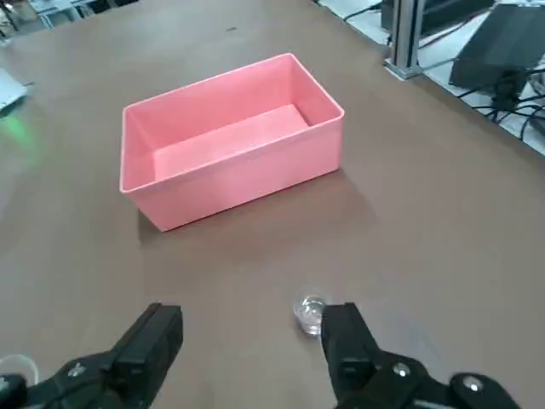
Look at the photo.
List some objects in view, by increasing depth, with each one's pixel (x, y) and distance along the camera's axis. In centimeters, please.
1. clear glass object: [308, 310]; 38.3 cm
2. pink rectangular box: [207, 147]; 62.8 cm

